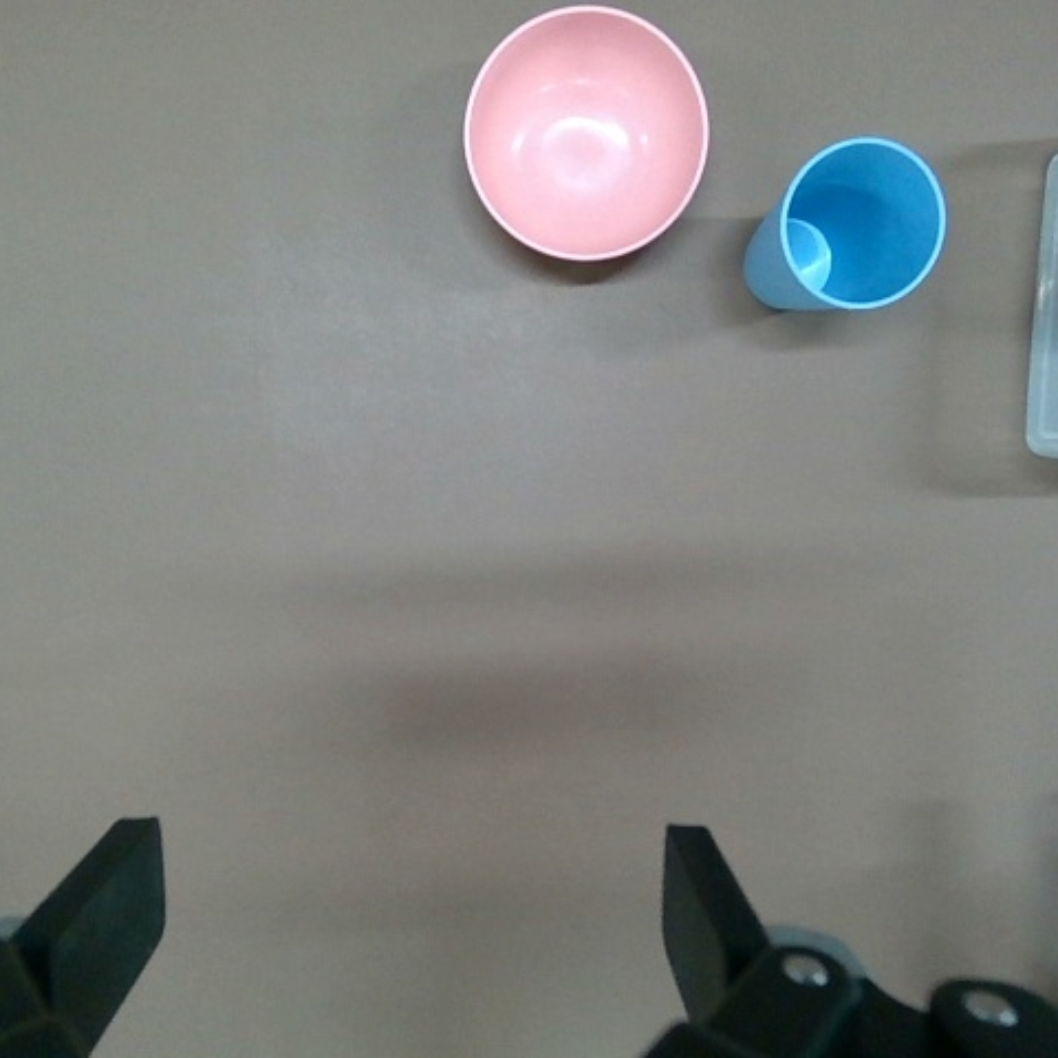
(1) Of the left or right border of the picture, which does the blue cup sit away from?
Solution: Left.
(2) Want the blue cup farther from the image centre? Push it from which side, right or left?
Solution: Left.
